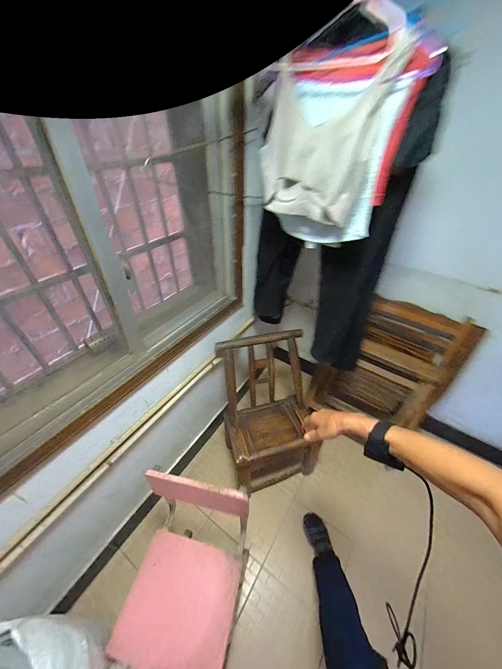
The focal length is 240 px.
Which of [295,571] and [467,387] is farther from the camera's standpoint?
[467,387]

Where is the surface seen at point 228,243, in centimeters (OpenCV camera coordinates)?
(-9.1, -37.1, 99.9)

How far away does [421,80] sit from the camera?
467mm

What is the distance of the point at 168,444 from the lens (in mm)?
1179

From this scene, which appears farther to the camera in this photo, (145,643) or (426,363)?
(426,363)

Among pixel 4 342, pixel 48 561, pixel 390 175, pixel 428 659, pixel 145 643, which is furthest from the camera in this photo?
pixel 4 342

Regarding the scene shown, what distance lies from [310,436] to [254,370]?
0.675 meters

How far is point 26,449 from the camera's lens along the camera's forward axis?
601 millimetres

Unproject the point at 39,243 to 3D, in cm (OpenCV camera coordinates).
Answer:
(-96.6, -41.4, 111.6)

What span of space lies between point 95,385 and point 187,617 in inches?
29.15

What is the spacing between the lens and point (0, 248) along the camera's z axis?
3.363 ft

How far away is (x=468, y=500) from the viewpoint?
1.053 feet

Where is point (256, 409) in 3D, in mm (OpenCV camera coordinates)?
(31, 399, 1296)

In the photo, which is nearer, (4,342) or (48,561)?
(48,561)

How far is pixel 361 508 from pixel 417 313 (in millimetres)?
1043

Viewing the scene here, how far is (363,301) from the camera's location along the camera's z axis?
857mm

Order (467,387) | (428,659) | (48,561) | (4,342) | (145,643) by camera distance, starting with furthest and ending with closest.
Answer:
(467,387), (4,342), (428,659), (48,561), (145,643)

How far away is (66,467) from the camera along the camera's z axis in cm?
71.3

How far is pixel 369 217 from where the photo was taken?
0.619 metres

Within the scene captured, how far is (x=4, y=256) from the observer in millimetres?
1047

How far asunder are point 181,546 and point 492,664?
1.092 meters

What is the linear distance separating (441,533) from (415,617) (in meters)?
0.341

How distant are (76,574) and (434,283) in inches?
79.37
